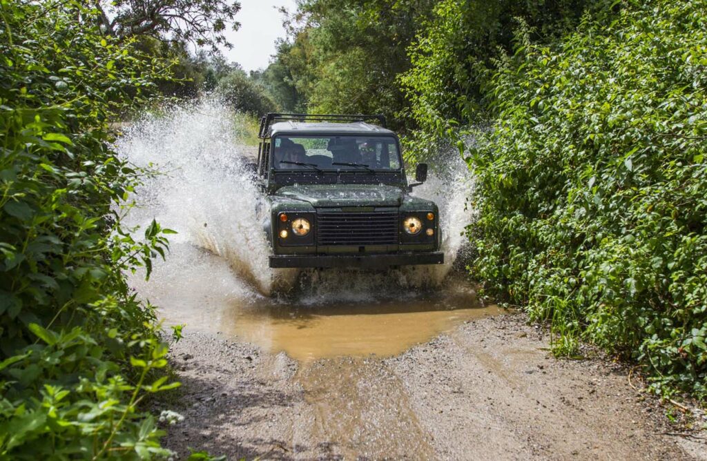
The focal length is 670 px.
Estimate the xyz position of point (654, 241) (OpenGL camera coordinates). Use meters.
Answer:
(2.16, -0.08, -4.77)

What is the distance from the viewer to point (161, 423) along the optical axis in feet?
13.1

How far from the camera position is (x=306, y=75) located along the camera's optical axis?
43.9 meters

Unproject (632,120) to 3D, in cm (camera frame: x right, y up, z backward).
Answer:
(211, 83, -504)

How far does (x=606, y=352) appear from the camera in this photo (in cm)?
534

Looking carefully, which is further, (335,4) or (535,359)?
(335,4)

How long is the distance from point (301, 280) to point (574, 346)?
3.38 meters

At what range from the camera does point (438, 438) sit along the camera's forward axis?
153 inches

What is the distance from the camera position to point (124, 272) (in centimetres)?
876

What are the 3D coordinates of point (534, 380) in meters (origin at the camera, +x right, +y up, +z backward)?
(1.33, -1.10, -4.89)

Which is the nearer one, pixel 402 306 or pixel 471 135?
pixel 402 306

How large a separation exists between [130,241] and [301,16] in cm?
3075

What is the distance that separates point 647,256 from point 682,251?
0.33m

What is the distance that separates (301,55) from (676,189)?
40.5 metres

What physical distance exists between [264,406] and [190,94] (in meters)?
34.1

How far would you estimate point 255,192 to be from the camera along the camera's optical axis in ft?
29.5

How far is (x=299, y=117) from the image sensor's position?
9641 millimetres

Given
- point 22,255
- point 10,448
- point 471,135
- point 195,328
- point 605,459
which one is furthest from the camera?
point 471,135

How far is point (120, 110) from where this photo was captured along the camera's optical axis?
5.45 m

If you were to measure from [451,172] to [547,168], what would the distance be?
3.08 meters

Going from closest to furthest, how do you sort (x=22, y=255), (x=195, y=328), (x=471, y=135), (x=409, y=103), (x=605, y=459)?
(x=22, y=255) < (x=605, y=459) < (x=195, y=328) < (x=471, y=135) < (x=409, y=103)

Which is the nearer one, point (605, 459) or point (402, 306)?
point (605, 459)

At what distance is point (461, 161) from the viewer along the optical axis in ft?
30.9
